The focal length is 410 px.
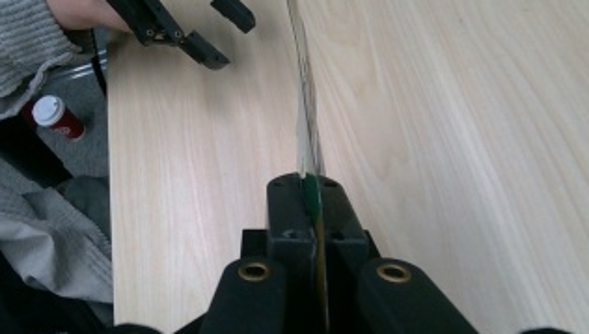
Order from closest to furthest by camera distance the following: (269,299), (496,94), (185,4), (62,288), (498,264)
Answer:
(269,299)
(498,264)
(496,94)
(62,288)
(185,4)

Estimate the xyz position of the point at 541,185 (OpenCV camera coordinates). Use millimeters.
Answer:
(178, 14, 308)

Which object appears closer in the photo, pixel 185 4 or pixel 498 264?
pixel 498 264

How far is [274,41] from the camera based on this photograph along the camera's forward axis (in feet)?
1.303

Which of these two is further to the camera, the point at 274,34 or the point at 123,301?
the point at 274,34

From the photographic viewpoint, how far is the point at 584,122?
0.322 m

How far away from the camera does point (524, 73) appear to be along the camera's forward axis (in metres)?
0.344

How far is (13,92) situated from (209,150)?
20.5 centimetres

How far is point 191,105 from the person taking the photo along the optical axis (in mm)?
384

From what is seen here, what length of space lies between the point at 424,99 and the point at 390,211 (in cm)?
10.2

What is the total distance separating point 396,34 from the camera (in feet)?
1.240

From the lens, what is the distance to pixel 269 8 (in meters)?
0.416

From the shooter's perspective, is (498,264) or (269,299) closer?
(269,299)

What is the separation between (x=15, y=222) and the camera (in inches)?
14.33

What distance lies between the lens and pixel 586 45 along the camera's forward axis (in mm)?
346

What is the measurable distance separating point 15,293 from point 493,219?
1.387 feet

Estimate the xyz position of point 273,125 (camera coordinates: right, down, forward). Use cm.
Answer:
(-2.0, -3.6, 36.1)

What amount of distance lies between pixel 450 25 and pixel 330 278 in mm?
353

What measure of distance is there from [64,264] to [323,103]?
0.300 meters

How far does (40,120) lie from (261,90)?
93.2 centimetres

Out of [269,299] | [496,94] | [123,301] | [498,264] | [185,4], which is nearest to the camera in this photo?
[269,299]

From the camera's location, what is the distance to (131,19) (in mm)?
307

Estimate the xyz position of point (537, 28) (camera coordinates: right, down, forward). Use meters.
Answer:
(0.203, -0.116, 0.358)
